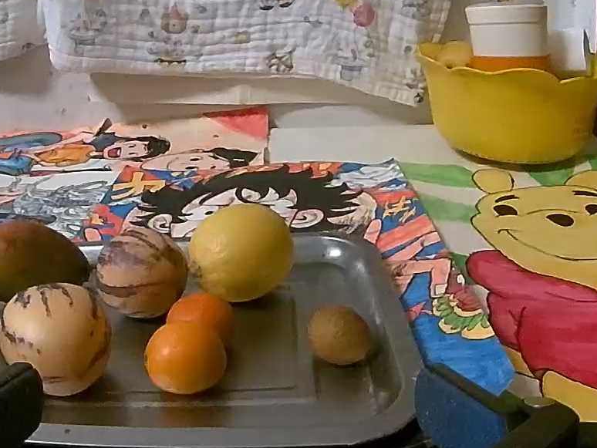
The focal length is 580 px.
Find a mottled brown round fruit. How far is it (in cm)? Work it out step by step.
Pixel: (339, 336)
Endpoints: (308, 335), (370, 335)
Span in the image = 370 - 308 = 62 px
Real span ~ 2.8 cm
Distance from the camera = focal length * real span / span in the image = 580 * 2.8 / 62 = 26.2 cm
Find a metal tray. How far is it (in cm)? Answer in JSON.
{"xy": [275, 395], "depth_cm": 25.1}
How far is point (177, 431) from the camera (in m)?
0.207
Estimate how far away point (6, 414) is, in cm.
9.9
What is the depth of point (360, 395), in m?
0.240
